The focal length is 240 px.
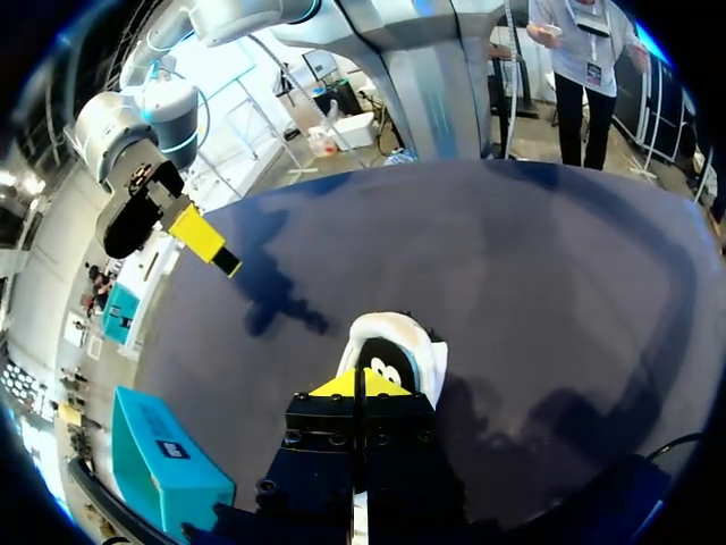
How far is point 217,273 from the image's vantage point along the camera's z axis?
1.696ft

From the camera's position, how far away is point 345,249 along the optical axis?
38.3 cm

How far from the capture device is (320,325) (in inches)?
13.02

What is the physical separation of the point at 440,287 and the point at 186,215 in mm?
278

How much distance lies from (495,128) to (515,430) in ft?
6.922

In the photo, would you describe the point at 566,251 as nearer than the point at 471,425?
No

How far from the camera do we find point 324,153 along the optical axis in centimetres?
218.1

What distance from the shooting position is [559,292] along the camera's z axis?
0.220m

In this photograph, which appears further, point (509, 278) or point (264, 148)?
point (264, 148)

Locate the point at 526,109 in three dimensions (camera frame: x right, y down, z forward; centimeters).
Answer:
(155.1, -157.8, 141.5)

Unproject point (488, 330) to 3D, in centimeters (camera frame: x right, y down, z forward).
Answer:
(14.4, 6.0, 24.1)

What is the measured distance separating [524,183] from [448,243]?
7.39 inches

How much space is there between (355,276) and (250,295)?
0.720ft

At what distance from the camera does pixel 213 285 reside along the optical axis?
498mm

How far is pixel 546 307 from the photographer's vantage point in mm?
221

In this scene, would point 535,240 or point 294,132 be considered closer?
point 535,240

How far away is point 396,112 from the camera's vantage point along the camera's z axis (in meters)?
0.645

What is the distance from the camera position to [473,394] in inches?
8.42

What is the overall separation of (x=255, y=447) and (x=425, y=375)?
0.289 metres

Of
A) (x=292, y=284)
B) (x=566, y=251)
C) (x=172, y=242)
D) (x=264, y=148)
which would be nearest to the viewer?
(x=566, y=251)

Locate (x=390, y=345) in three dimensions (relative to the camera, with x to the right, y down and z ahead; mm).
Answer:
(24, 54, 186)

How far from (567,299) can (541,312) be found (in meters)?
0.044

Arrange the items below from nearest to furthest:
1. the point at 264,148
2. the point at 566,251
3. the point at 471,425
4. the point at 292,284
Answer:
the point at 471,425, the point at 566,251, the point at 292,284, the point at 264,148
